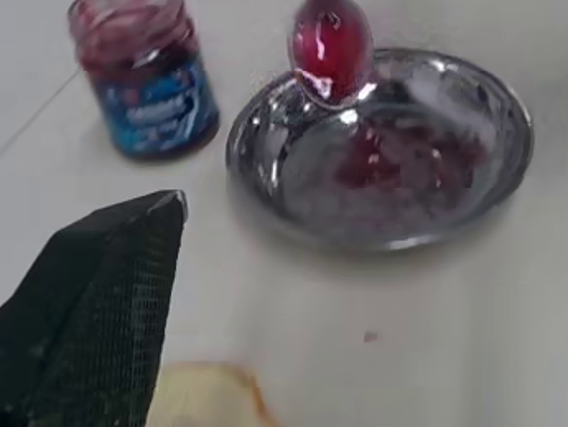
lens-to-spot at pixel x=140, y=389 distance:
9 cm
3D dist the spot at pixel x=167, y=139 to the spot at pixel x=231, y=416:
16 cm
the spot at pixel x=415, y=145–the spot at pixel x=40, y=93 distance:
24 cm
the spot at pixel x=40, y=93 distance from lens:
41 cm
spatial distance the spot at pixel x=366, y=358 to the spot at pixel x=124, y=112:
17 cm
more distant of the spot at pixel x=366, y=358 / the spot at pixel x=124, y=112:
The spot at pixel x=124, y=112
